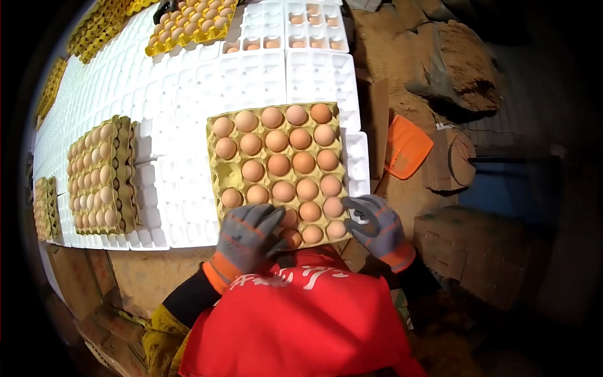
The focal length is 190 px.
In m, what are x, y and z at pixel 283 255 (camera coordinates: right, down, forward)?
(-0.073, 0.119, 0.359)

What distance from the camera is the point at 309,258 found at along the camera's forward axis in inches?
14.74

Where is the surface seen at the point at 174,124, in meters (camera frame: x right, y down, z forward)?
(-0.380, -0.178, 0.371)

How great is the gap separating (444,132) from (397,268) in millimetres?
1593

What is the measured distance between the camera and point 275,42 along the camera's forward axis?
42.4cm

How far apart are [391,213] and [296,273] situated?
0.598 feet

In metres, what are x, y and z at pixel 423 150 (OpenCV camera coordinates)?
(0.876, -0.362, 1.461)

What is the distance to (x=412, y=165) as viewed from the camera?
152.3 cm

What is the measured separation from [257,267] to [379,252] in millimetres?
205

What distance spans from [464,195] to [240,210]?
243.0 cm

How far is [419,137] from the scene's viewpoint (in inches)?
54.77

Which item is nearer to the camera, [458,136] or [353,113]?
[353,113]

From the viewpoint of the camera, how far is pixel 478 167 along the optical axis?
1433 mm

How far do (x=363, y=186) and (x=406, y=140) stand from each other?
115.4cm

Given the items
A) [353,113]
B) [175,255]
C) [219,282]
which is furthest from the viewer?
[175,255]

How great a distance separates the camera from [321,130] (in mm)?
375

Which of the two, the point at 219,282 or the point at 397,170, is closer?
the point at 219,282

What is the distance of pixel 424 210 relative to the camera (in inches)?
69.82

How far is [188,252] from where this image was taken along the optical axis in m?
1.172

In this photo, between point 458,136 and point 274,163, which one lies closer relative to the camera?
point 274,163

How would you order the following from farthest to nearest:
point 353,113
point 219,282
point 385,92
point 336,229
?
point 385,92
point 353,113
point 336,229
point 219,282

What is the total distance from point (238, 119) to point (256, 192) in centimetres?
14.7

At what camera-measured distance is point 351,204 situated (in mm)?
330
